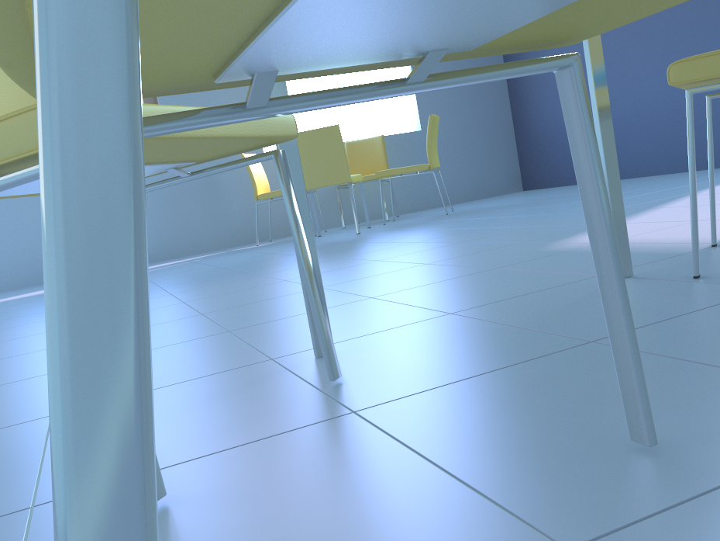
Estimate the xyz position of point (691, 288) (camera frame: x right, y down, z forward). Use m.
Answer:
(0.55, 0.03, 1.16)

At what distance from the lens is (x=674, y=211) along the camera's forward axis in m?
2.40

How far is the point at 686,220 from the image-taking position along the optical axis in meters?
2.10

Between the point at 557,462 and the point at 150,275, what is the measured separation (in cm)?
362

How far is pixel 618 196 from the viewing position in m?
1.33

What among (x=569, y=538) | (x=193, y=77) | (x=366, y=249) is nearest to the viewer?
(x=193, y=77)

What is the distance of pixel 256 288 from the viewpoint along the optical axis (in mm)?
2301

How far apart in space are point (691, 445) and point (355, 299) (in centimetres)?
115

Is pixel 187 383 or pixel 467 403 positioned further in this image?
pixel 187 383

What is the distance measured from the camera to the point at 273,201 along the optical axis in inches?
211

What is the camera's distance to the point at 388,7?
0.30 m

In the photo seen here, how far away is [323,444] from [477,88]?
607cm

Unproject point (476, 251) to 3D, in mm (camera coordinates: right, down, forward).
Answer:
(381, -64, 2260)

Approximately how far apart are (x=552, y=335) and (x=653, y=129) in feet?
14.9

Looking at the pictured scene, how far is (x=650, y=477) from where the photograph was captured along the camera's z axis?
531 millimetres

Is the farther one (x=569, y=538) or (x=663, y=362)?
(x=663, y=362)

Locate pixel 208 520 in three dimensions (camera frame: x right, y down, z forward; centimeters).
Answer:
(-13, 21, 59)

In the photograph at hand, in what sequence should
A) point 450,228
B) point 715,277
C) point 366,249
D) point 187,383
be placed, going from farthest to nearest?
point 450,228 > point 366,249 > point 715,277 > point 187,383

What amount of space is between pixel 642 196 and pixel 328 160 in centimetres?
190

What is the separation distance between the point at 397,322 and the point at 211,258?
344cm

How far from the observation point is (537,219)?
3.09 metres

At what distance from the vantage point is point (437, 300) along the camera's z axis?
1461 millimetres

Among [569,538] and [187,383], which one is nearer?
[569,538]
